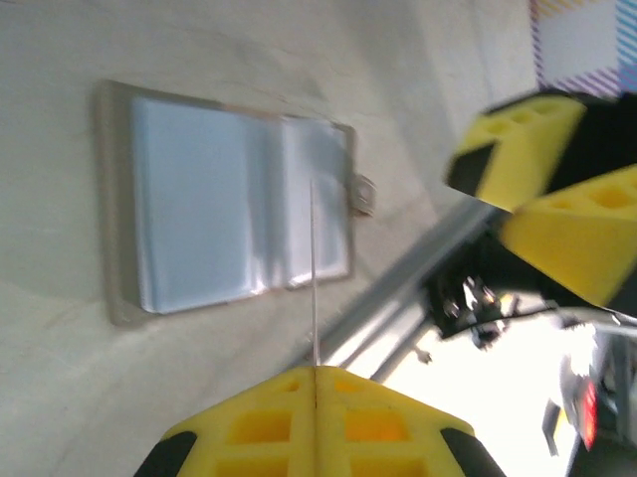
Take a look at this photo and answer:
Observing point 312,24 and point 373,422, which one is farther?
point 312,24

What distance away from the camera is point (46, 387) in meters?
0.15

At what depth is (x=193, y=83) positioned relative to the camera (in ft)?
0.63

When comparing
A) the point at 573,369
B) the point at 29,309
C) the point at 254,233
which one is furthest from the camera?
the point at 573,369

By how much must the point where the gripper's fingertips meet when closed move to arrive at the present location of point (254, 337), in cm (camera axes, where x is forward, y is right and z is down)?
(13.1, -3.4, 2.1)

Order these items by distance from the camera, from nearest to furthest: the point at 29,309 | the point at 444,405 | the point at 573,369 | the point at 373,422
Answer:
the point at 373,422
the point at 29,309
the point at 444,405
the point at 573,369

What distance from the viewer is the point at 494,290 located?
1.266 ft

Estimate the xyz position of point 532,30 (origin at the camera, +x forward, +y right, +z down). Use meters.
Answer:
(0.564, 0.321, -0.306)

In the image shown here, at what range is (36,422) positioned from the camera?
0.503 ft

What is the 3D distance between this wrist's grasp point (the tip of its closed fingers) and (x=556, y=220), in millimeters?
91

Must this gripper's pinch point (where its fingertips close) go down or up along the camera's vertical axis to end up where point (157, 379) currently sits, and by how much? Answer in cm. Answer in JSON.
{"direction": "down", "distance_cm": 3.2}

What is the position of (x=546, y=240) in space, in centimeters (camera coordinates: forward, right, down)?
(12.6, 7.6, 0.0)

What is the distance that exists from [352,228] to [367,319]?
71mm

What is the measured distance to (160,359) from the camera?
187 millimetres

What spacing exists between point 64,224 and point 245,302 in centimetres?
9.7

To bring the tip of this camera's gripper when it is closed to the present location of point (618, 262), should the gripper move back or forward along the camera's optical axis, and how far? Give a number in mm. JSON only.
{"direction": "forward", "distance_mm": 25}

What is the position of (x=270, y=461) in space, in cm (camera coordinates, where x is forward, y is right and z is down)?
(5.7, -0.6, 3.3)

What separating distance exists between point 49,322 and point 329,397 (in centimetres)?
13.6

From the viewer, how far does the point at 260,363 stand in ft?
0.75

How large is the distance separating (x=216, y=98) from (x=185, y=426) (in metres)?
0.17

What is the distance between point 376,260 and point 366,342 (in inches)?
2.45

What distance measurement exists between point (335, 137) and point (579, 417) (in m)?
0.72

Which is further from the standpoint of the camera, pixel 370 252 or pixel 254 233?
pixel 370 252

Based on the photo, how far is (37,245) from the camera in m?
0.15

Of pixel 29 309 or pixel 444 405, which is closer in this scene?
pixel 29 309

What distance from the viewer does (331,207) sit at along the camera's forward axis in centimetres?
24.4

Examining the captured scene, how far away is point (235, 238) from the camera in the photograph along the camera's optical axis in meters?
0.20
